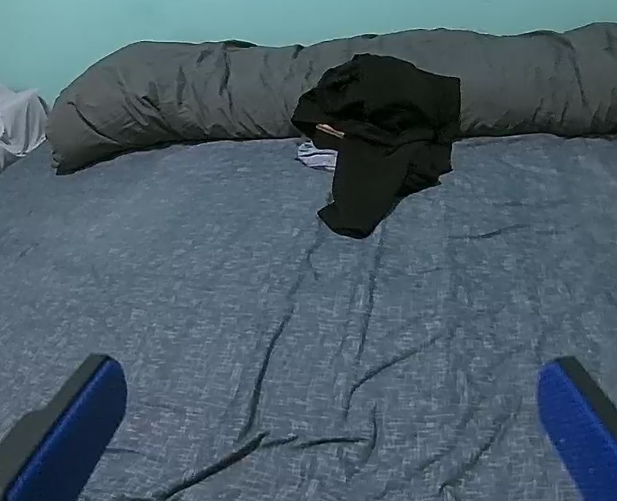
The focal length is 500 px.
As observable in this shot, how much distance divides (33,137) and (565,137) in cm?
156.2

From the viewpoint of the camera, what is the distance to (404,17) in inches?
48.84

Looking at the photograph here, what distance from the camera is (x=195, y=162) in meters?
1.091

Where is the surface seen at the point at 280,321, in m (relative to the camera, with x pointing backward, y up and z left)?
(-0.644, -0.093, 0.037)

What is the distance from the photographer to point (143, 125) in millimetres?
1134

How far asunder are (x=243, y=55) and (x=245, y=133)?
9.54 inches

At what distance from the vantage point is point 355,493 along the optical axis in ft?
1.370

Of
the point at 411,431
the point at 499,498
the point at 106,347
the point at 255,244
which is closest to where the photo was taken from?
the point at 499,498

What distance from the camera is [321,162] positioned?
99.7 cm

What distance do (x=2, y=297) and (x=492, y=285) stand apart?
81.0cm

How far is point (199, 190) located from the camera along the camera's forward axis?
98.6 centimetres

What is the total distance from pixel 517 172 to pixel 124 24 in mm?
1303

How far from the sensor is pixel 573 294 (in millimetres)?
587

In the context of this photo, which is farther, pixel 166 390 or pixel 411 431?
pixel 166 390

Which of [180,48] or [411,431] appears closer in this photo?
[411,431]

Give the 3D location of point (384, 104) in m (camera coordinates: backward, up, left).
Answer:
(-0.976, 0.300, -0.157)

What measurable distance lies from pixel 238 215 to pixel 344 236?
0.214 m

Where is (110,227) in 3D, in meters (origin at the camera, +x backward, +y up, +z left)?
(-0.918, 0.042, 0.392)

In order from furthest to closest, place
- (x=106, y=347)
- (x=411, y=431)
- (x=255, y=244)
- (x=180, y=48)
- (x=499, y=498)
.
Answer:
1. (x=180, y=48)
2. (x=255, y=244)
3. (x=106, y=347)
4. (x=411, y=431)
5. (x=499, y=498)

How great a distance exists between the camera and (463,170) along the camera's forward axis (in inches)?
35.81

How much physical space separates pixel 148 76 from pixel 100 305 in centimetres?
66.9

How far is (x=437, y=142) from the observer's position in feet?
3.215

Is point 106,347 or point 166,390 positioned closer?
point 166,390
